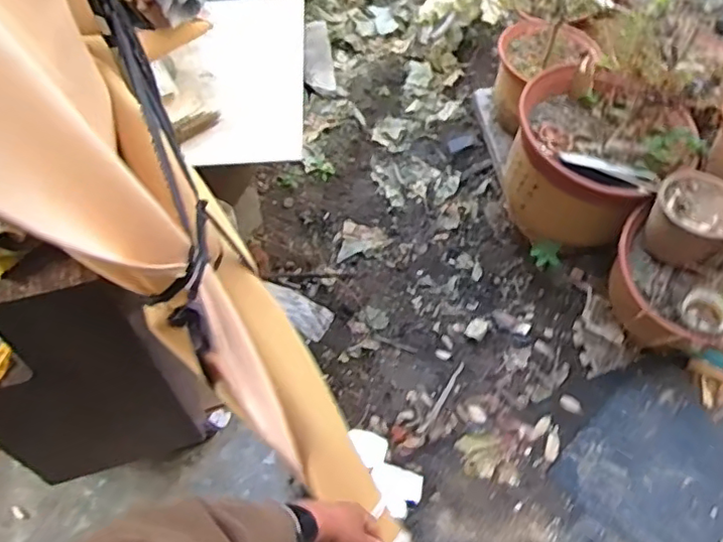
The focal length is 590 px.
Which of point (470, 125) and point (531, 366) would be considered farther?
point (470, 125)

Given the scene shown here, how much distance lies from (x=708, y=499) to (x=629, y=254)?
0.64 metres

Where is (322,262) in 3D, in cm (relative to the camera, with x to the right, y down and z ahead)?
(-13.5, -3.0, 204.0)

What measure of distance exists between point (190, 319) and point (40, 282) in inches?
10.44

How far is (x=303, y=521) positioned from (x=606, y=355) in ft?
4.35

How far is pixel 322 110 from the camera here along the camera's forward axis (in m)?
2.43

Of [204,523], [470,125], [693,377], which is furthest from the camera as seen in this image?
[470,125]

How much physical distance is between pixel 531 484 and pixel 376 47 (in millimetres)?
2069

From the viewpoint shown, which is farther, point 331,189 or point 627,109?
point 331,189

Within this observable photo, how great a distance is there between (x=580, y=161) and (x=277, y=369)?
1.13 m

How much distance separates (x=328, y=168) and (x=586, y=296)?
1.06 m

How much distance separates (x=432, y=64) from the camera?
2766 millimetres

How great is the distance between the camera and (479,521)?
1513mm

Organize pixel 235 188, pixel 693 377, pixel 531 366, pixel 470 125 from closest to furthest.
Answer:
pixel 693 377
pixel 531 366
pixel 235 188
pixel 470 125

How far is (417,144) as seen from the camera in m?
2.48

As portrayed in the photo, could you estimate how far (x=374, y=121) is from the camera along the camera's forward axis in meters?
2.42

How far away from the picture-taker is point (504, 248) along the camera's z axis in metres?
2.01

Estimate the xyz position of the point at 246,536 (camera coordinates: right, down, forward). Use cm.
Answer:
(-10.2, 23.7, 52.9)

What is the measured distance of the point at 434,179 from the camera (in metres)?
2.33

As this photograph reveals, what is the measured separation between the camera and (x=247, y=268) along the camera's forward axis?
1.12 meters

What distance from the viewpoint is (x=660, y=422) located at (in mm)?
1572

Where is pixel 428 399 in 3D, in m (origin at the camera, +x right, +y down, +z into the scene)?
(0.200, 0.386, 1.765)

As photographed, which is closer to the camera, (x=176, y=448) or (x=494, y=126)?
(x=176, y=448)
